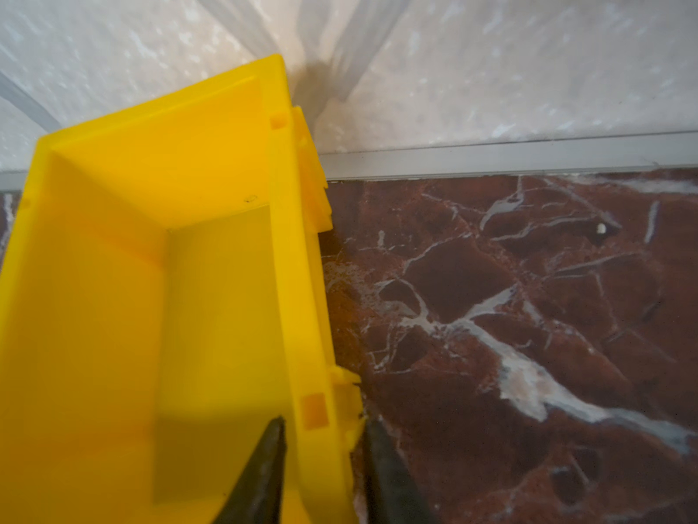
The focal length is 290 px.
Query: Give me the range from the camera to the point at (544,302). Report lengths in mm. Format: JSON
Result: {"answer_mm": 144}
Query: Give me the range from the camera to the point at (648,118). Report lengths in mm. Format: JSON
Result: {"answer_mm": 181}
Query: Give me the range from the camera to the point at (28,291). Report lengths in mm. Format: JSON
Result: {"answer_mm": 103}
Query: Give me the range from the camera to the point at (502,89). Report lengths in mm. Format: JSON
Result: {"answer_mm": 169}
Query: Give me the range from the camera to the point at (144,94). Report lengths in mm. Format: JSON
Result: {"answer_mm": 183}
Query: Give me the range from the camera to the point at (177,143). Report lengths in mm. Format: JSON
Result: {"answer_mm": 130}
